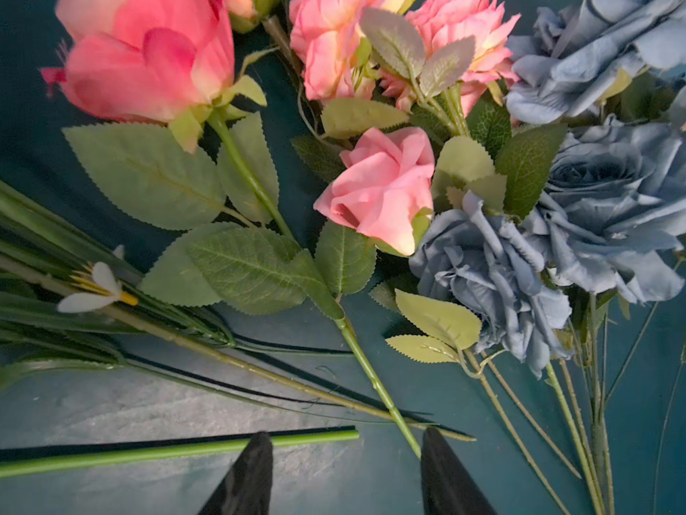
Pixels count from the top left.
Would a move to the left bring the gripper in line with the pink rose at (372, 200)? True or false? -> False
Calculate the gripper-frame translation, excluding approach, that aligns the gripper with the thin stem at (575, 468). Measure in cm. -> Right 21.8 cm, down 21.7 cm
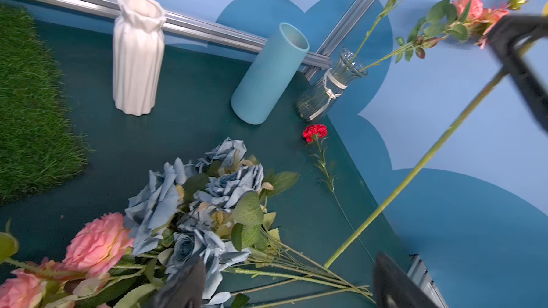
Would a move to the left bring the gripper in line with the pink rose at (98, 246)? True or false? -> True
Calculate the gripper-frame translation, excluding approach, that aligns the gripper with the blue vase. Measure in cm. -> Left 3.0 cm, up 2.5 cm
